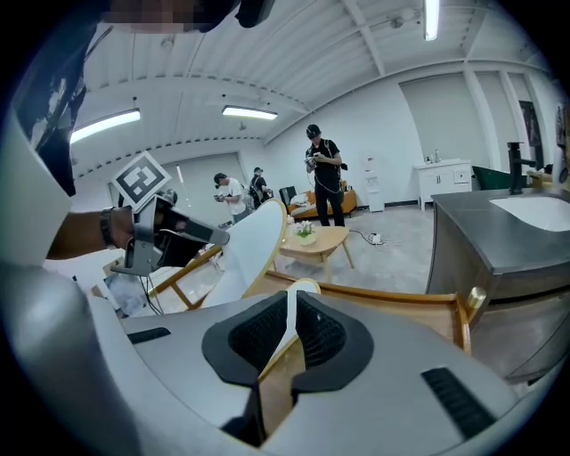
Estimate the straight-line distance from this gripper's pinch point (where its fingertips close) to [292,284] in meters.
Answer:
0.248

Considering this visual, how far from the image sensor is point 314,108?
2.487 m

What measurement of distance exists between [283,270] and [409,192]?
2813 mm

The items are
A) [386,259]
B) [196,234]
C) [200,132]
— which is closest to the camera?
[196,234]

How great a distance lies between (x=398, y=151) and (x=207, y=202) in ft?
14.675

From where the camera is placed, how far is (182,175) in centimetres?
266.0

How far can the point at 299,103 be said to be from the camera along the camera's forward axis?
240.1 cm

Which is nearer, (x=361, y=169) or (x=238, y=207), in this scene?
(x=238, y=207)

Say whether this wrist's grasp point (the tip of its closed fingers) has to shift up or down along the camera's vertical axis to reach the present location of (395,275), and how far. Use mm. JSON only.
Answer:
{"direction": "down", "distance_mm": 363}

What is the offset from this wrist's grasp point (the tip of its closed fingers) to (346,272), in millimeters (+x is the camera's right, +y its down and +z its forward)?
(553, 393, 1163)

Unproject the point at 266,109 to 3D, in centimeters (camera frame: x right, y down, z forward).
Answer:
(-56.0, -265.2, 244.2)

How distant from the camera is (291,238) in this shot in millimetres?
1342

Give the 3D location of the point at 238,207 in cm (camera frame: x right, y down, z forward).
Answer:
(-90.4, -33.6, 218.6)

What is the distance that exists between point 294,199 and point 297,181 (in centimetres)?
55.9

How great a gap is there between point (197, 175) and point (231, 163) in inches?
41.15

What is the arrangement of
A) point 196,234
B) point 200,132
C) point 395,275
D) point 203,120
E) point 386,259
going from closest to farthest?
point 196,234 → point 395,275 → point 386,259 → point 203,120 → point 200,132

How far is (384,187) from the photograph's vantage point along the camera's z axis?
2.470 metres

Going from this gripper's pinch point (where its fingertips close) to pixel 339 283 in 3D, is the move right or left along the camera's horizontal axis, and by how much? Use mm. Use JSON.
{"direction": "right", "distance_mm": 450}

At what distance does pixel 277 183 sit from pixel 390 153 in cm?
334.0

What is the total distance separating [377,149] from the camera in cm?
224.6

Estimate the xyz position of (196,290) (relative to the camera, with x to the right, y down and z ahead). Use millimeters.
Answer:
(-1605, 1064, 1877)

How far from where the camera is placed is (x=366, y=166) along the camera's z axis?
2.382 meters

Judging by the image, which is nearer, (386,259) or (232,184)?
(386,259)

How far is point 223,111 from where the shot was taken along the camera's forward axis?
5.242ft

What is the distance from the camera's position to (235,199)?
6.823 ft

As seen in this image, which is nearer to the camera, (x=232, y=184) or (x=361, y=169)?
(x=232, y=184)

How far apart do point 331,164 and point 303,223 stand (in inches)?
40.82
